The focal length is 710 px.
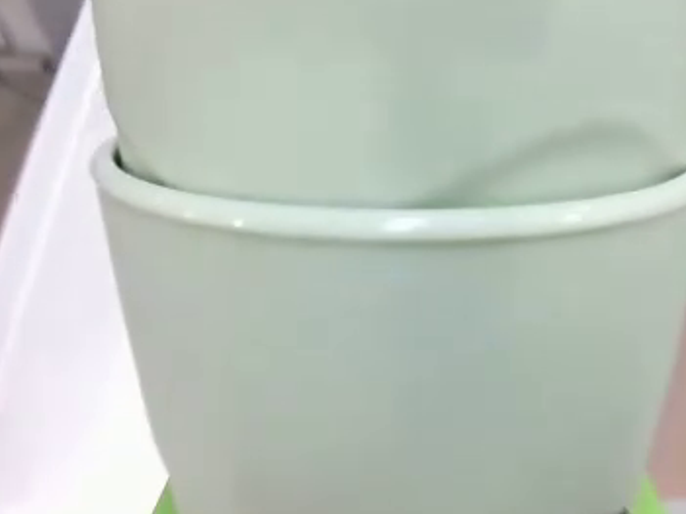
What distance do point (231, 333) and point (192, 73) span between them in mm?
26

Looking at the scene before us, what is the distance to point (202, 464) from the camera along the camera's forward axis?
8.4 cm

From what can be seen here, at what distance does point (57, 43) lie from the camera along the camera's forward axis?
2005 mm

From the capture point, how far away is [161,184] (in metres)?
0.072

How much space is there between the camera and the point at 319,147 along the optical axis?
0.062 meters

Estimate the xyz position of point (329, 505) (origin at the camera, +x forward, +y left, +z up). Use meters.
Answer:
(0.077, 0.001, -0.028)

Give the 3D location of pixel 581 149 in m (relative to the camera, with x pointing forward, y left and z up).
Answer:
(0.063, -0.022, 0.010)

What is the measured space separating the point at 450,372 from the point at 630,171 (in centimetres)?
2.7

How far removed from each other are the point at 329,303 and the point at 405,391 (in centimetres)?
1.2

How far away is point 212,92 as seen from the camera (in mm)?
63

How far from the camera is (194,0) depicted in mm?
60

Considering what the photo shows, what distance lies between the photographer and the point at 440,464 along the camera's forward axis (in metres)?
0.073

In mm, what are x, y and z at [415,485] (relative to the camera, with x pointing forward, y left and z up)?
(74, -8, -25)

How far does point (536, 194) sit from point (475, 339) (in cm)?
1.5

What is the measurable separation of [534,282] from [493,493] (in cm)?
2.7

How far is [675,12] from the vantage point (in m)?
0.062

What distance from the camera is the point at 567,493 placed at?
8.1 centimetres
